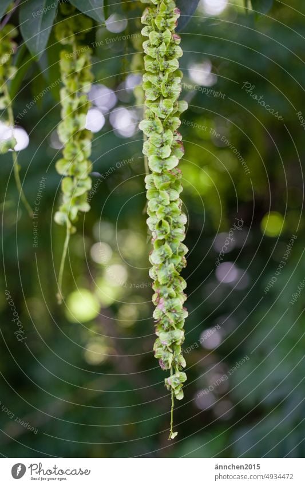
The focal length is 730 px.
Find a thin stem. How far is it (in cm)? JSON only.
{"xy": [16, 156], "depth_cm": 65.2}
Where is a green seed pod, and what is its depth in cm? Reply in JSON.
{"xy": [72, 123], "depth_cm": 57.9}
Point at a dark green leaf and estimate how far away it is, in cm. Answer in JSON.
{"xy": [21, 69], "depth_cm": 65.7}
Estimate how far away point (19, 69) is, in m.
0.656
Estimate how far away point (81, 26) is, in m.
0.616
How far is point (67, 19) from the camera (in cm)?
60.7
